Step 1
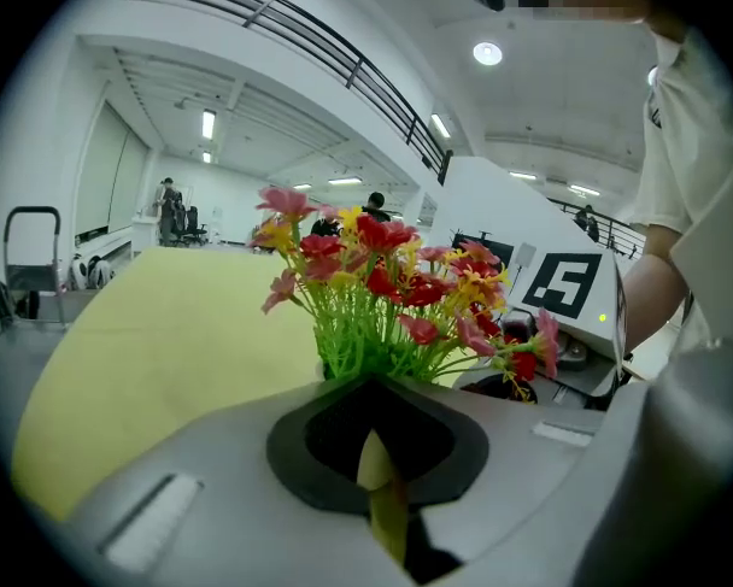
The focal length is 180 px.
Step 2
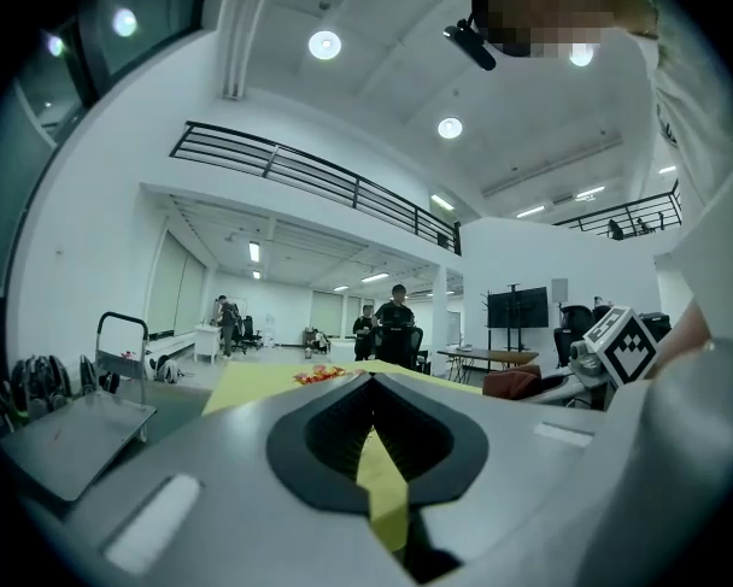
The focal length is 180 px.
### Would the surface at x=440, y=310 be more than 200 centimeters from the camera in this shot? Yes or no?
Yes

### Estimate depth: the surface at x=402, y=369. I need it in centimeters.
The camera is 113 centimeters from the surface at x=402, y=369.

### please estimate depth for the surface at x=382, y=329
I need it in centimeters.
Around 173 centimeters.

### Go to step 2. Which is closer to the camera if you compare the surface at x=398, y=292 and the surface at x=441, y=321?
The surface at x=398, y=292 is closer to the camera.

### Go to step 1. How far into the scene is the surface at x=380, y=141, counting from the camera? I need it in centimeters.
Estimated at 224 centimeters.

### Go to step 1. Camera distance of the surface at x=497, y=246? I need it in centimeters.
Roughly 299 centimeters.

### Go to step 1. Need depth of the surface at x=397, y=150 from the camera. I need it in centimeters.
The depth is 251 centimeters.

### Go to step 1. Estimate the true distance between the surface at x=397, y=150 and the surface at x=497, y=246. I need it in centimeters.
Best guess: 256 centimeters.

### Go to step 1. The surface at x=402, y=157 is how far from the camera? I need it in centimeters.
It's 265 centimeters away.

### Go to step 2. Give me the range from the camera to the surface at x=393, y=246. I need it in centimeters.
323 centimeters, roughly.

